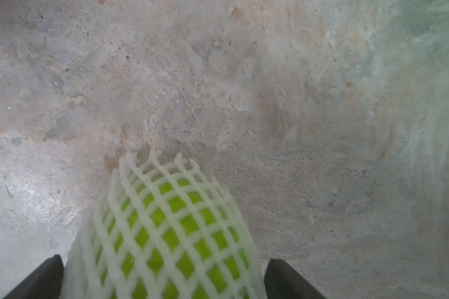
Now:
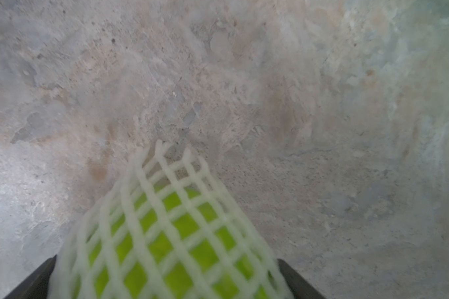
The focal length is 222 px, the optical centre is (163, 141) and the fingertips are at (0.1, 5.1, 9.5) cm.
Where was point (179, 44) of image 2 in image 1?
[182, 60]
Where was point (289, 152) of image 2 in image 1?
[277, 152]
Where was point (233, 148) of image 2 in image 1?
[228, 148]
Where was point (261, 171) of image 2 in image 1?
[252, 168]
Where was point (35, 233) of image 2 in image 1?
[60, 216]
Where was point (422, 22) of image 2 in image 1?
[395, 40]
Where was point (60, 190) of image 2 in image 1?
[81, 181]
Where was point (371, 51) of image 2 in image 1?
[350, 66]
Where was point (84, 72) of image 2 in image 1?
[103, 83]
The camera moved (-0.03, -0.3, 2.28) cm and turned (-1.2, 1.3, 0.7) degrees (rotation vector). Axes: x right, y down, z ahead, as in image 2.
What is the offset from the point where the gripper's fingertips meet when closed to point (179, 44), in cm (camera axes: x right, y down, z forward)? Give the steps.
Same point in image 1: (182, 60)
Lens distortion: small
With the camera's turn undone = (182, 60) rotated by (1.2, -1.3, -0.7) degrees = (176, 55)
Parallax in y = 55 − 44 = 11 px
Pixels from centre = 55 − 141 = -86 px
Depth = (focal length × move down − pixels from centre × move ahead) / parallax = (222 × (-0.3) − (-86) × 2.28) / 11 = (-66.6 − (-196.08)) / 11 = 129.48 / 11 = 11.8 cm
Right of the camera ≈ 0.8 cm
Down from the camera ≈ -4.8 cm
From the fingertips = (right, down, depth) − fingertips = (0.8, -4.8, 11.8) − (0.1, 5.1, 9.5) = (0.7, -9.9, 2.3) cm
Would closing now pinch that exact spot? no
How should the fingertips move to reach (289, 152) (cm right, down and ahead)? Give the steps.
Same point in image 1: (277, 152)
Lens distortion: small
With the camera's turn undone = (277, 152) rotated by (1.2, -1.3, -0.7) degrees = (271, 146)
Parallax in x = 271 − 289 = -18 px
Pixels from centre = 271 − 163 = 108 px
Depth = (focal length × move right − pixels from centre × move ahead) / parallax = (222 × (-0.03) − 108 × 2.28) / (-18) = (-6.66 − 246.24) / (-18) = -252.9 / (-18) = 14.1 cm
Right of the camera = (x − centre x) × depth / focal length = (289 − 163) × 14.1 / 222 = 8.0 cm
Down from the camera = (y − centre y) × depth / focal length = (152 − 141) × 14.1 / 222 = 0.7 cm
From the fingertips = (right, down, depth) − fingertips = (8.0, 0.7, 14.1) − (0.1, 5.1, 9.5) = (7.9, -4.4, 4.6) cm
Would closing now pinch that exact spot? no
